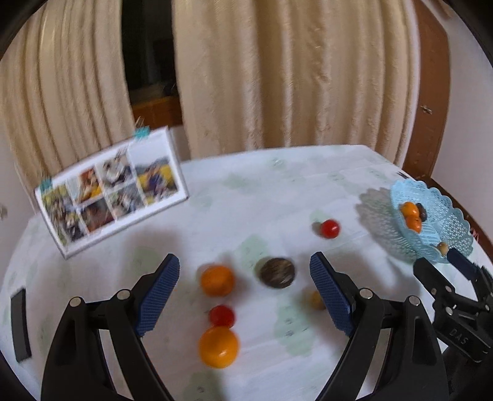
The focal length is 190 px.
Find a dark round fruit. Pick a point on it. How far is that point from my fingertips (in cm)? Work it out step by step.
Where the fingertips would meet: at (244, 253), depth ≈ 13.1 cm
Dark round fruit: at (278, 273), depth ≈ 20.0 cm
Forward = object depth − fingertip depth = 20.0 − 13.1 = 6.9 cm
Right of the fingertips ≈ 3.8 cm
Down from the fingertips ≈ 4.3 cm
Total distance = √(forward² + right² + down²) = √(6.9² + 3.8² + 4.3²) = 9.0 cm
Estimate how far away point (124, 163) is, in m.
0.273
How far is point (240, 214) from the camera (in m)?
0.312
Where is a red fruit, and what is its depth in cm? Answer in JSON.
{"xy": [221, 315], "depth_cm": 16.4}
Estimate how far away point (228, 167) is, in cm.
42.4
